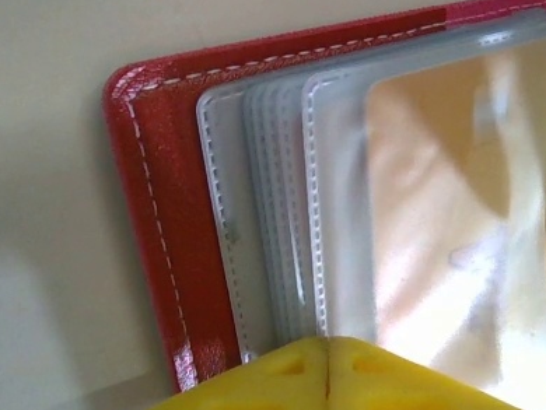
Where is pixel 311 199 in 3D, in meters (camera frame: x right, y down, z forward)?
(0.006, -0.001, 0.081)

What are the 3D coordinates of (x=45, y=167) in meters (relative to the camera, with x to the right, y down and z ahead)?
(-0.030, -0.005, 0.076)

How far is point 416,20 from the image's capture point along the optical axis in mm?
89

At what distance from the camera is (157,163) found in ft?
0.257

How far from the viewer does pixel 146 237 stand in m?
0.082

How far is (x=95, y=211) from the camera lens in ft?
0.268

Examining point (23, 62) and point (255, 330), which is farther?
point (255, 330)

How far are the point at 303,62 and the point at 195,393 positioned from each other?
0.049m

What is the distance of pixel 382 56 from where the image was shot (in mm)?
79

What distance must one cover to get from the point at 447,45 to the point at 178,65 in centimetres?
4.2

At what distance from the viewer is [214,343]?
93 millimetres

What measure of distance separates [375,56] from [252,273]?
0.126ft

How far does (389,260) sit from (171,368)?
40mm

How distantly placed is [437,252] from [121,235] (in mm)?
53

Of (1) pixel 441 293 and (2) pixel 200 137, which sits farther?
(1) pixel 441 293

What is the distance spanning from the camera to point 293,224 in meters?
0.083

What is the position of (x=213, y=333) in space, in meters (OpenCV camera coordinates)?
(-0.009, 0.021, 0.092)

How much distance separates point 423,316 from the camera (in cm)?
10.2

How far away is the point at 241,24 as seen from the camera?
8.0 centimetres
